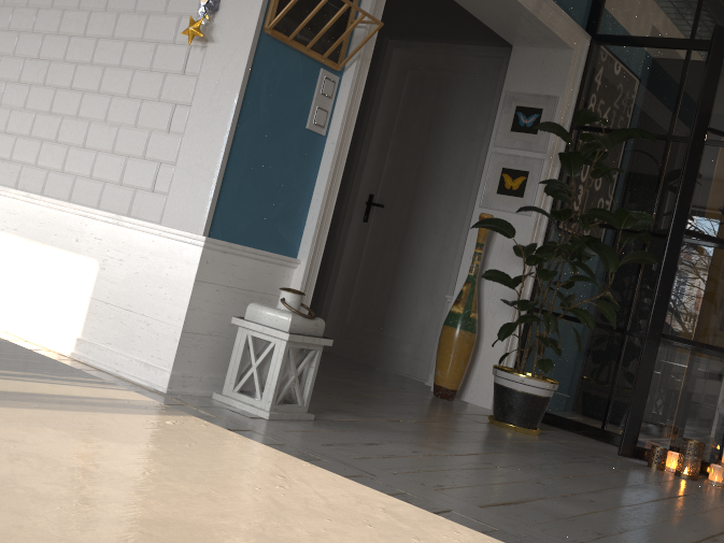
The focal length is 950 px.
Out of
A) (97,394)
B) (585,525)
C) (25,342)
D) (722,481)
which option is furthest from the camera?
(722,481)

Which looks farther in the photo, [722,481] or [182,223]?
[722,481]

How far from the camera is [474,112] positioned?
6.47m

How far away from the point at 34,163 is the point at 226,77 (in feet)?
3.68

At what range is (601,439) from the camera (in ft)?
17.9

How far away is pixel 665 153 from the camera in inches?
215

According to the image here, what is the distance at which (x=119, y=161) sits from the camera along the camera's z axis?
3852mm

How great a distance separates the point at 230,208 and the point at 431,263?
3030 millimetres

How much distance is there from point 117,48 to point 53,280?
3.31 feet

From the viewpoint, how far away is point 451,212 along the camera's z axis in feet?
21.2

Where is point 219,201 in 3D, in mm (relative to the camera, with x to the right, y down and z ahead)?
(-535, -265, 3584)

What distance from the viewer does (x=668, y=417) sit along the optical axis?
4.98 meters

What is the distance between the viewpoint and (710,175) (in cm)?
497

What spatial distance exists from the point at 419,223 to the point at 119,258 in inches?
123

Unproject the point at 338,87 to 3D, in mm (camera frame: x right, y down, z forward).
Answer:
(-101, -783, 4013)

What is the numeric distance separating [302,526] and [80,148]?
3.90 meters

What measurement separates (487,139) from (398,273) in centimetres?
112

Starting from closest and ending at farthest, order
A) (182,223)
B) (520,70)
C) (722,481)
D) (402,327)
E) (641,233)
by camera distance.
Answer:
(182,223) < (722,481) < (641,233) < (520,70) < (402,327)

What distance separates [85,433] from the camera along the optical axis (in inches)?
16.0

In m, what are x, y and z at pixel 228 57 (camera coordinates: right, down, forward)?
(-0.51, -0.82, 3.59)

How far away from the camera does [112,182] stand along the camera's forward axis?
3868 millimetres

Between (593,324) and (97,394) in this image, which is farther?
(593,324)

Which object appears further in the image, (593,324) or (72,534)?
(593,324)
